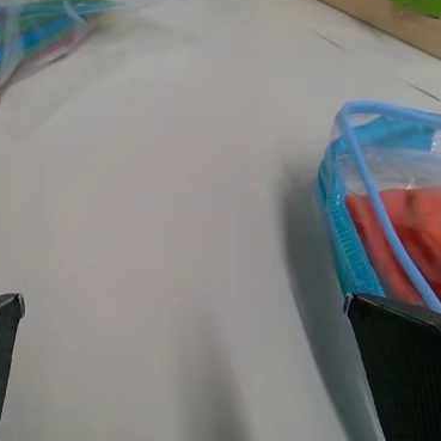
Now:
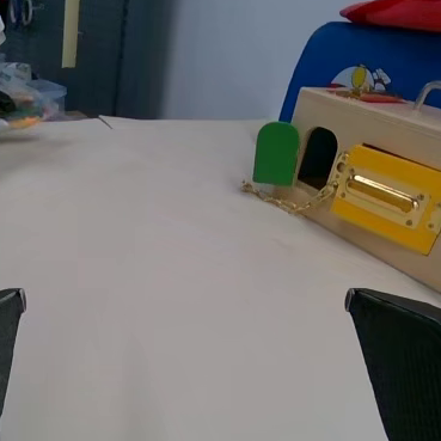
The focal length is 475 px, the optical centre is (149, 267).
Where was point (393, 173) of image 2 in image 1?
out of view
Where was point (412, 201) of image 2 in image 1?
out of view
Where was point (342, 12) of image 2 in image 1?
out of view
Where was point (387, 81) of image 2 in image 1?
out of view
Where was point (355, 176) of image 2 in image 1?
out of view
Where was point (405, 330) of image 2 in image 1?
on the gripper
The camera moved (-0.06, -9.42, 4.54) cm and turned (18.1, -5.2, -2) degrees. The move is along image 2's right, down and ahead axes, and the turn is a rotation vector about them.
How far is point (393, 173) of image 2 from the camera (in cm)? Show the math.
In image 1: out of view, so can't triangulate
Depth by eye: about 44.4 cm
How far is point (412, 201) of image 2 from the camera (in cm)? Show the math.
In image 1: out of view, so can't triangulate
Depth by eye: about 43.4 cm
